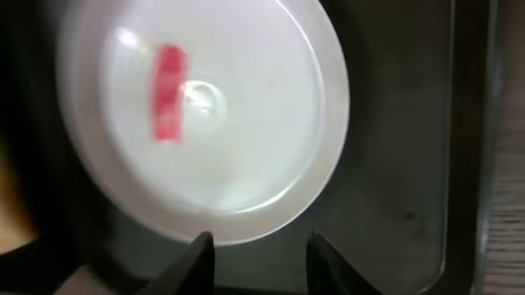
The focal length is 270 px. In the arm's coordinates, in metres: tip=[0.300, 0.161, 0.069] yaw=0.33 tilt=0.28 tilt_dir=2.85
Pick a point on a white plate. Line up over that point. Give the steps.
White plate: pixel (245, 164)
Where the gripper would land: (290, 166)
Offset right in the image ≈ -0.030 m
Offset up in the image ≈ -0.001 m
Image right, in the arm's axes = (cos(yaw), sin(yaw)) = (cos(0.33), sin(0.33)) = (0.946, 0.324)
Image up, in the arm's axes = (-sin(yaw), cos(yaw)) = (-0.324, 0.946)
Move = offset right × image right + offset up × image up = -0.030 × (0.946, 0.324) + (-0.001) × (-0.324, 0.946) = (-0.028, -0.011) m
Goal = tip + move = (0.300, 0.161) + (-0.028, -0.011) = (0.272, 0.150) m
Length of the move = √((-0.028)² + (-0.011)²) = 0.030 m
Lined up before moving (within 0.02 m)? 0.030 ≥ 0.02, so no
